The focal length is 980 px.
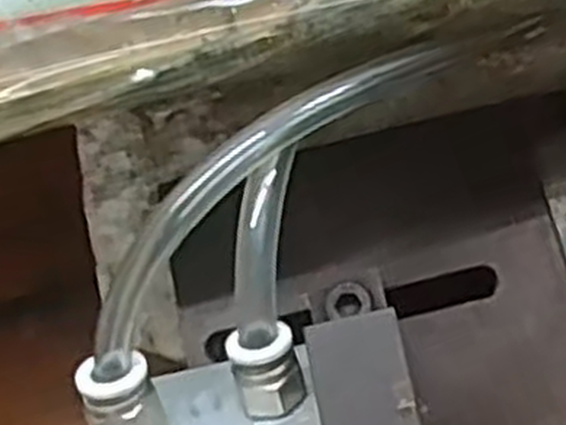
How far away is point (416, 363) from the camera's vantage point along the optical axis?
269 mm

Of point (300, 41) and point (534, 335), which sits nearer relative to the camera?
point (300, 41)

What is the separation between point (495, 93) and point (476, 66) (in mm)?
11

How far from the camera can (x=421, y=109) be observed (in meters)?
0.299

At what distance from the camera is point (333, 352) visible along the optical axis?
20.3 cm

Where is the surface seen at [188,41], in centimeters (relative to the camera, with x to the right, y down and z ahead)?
(-2.0, -3.7, 21.4)

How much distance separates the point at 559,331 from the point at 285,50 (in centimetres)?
11.3

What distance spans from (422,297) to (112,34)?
0.373 feet

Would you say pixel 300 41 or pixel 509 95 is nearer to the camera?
pixel 300 41

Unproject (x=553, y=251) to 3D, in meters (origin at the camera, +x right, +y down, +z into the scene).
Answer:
(0.076, 0.011, 0.269)

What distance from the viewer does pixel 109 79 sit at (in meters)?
0.215

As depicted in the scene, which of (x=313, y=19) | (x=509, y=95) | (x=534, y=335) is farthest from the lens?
(x=509, y=95)

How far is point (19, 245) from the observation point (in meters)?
0.356

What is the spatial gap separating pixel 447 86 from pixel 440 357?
0.085 metres

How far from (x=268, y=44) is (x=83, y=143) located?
0.114 metres

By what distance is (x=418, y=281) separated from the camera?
0.899 feet

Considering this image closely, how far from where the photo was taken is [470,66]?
0.300 meters

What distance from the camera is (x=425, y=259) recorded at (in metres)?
0.277

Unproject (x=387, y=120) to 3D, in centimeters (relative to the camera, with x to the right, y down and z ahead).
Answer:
(3.2, -2.9, 30.0)

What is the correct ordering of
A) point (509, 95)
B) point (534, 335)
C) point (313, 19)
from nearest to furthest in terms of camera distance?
point (313, 19) < point (534, 335) < point (509, 95)

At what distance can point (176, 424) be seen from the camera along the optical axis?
220mm
